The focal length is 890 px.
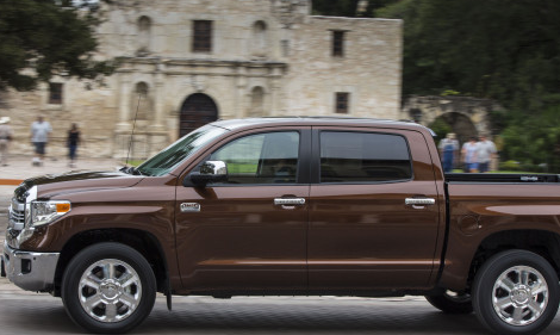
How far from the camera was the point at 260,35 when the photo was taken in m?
45.0

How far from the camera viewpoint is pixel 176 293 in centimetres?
773

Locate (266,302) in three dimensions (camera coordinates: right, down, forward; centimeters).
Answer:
(-15, 146, 974)

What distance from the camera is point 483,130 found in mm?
46894

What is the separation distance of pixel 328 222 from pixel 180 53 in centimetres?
3739

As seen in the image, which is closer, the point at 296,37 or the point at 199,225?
the point at 199,225

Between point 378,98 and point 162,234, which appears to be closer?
point 162,234

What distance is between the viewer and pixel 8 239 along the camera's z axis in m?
7.90

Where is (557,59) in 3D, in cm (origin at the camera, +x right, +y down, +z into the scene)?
(1337, -524, 4321)

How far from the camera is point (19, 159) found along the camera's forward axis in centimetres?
3764

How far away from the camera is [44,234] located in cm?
742

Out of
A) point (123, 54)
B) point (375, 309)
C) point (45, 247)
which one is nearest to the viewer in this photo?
point (45, 247)

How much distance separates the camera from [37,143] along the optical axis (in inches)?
1277

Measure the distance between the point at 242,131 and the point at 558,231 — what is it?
3.00 m

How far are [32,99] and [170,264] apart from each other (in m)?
37.4

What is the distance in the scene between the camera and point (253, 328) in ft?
27.3

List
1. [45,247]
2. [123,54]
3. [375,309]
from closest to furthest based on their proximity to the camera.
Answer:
[45,247], [375,309], [123,54]

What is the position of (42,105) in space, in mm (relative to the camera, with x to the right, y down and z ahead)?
(-11531, -3005, 43222)

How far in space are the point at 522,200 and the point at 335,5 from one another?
4945 centimetres

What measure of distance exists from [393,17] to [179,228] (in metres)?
43.7

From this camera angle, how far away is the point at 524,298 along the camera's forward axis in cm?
819

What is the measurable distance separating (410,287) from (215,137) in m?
2.19

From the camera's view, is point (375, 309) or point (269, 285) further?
point (375, 309)
